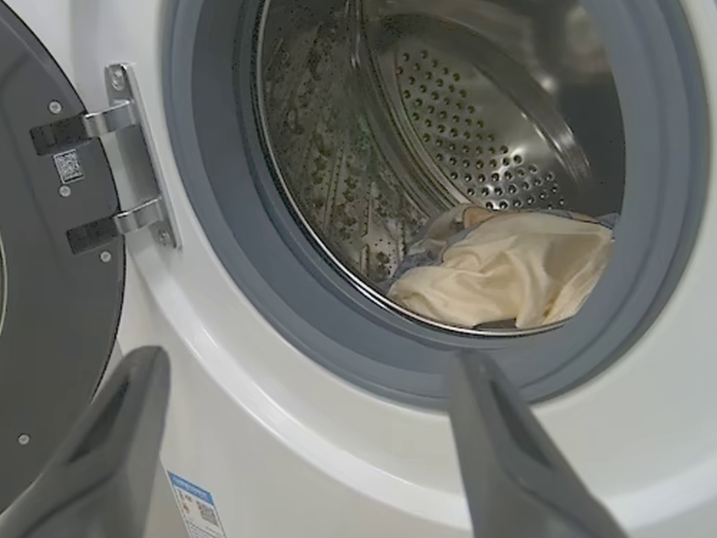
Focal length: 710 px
(1) farther from camera: point <185, 294> than point <456, 106>?
1: Yes 2: No
Solution: 2
(2) I'd like the distance from the camera to point <604, 375>.
1: 14 in 2: 7 in
Solution: 1
(3) Quick sanity check: point <53, 392> more than 10 in out from the camera?
1: No 2: Yes
Solution: 2
(4) If I'm looking through this camera, how far away is point <667, 438>?
1: 14 in 2: 31 in 3: 6 in
Solution: 1
(5) Where along the depth axis is point <261, 461>, counting from the camera?
1: 39 in 2: 22 in
Solution: 2
